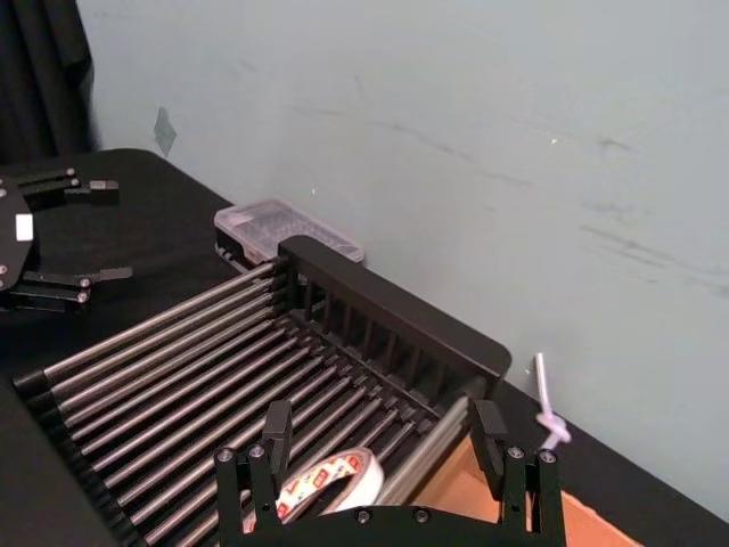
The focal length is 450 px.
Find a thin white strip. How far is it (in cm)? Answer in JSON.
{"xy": [546, 417], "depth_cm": 36.5}
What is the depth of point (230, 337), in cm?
39.0
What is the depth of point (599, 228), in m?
0.315
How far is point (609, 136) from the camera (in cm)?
29.1
